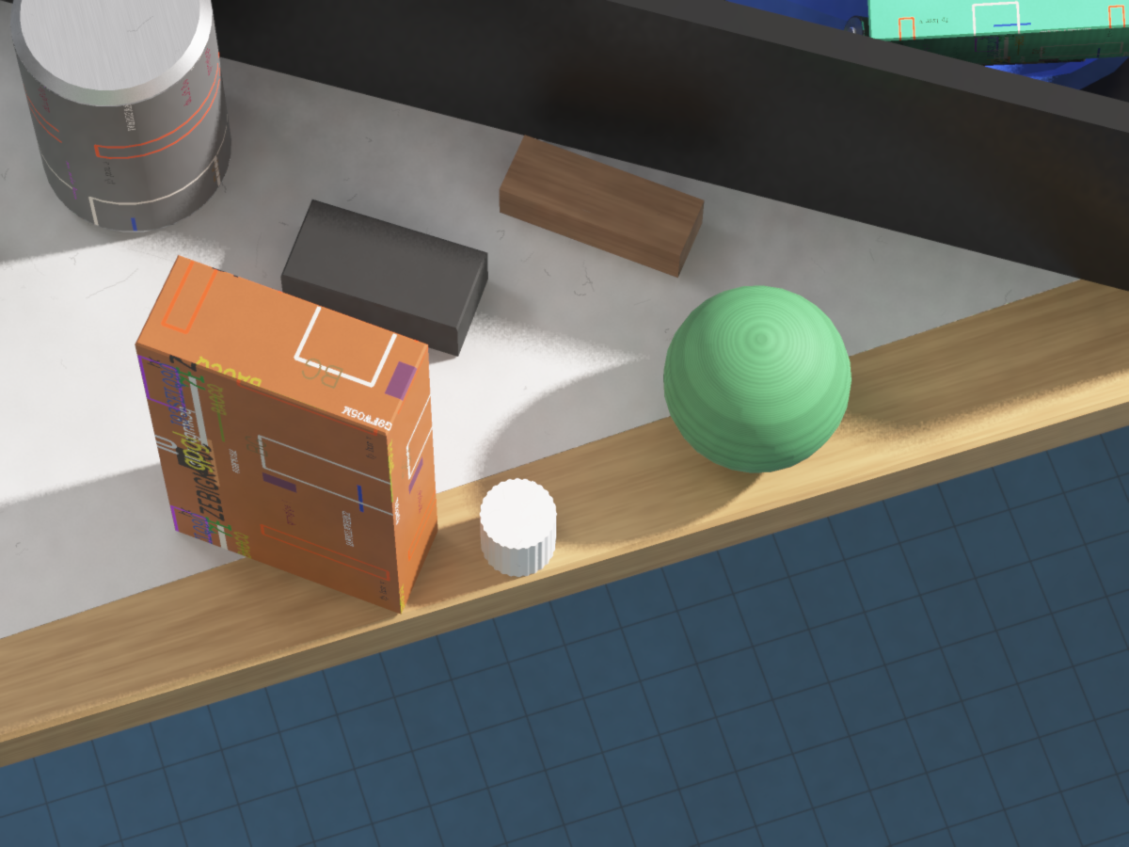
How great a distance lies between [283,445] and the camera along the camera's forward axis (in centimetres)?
132.2

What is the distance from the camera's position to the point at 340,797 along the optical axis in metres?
2.19

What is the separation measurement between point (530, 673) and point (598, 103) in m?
0.80

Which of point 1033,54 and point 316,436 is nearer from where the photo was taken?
point 316,436

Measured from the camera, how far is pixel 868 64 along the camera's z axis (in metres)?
1.39

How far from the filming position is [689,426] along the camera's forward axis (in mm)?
1417

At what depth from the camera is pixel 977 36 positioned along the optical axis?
140.3 centimetres

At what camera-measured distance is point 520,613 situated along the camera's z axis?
88.03 inches

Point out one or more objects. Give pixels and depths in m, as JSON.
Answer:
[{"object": "block", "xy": [601, 206], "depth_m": 1.478}, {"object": "cap", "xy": [517, 527], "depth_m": 1.415}]

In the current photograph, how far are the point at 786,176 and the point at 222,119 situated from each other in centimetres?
21.8

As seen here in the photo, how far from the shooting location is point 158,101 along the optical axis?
1403 millimetres

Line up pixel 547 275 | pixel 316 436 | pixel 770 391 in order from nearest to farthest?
pixel 316 436
pixel 770 391
pixel 547 275

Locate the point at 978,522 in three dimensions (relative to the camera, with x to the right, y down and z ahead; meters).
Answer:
(0.244, 0.058, 2.262)

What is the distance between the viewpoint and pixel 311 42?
4.898ft

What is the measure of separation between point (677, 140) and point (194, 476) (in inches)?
9.43

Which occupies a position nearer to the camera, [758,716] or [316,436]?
[316,436]

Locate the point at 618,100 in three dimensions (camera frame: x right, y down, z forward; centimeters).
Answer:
(2.1, -12.3, 146.5)
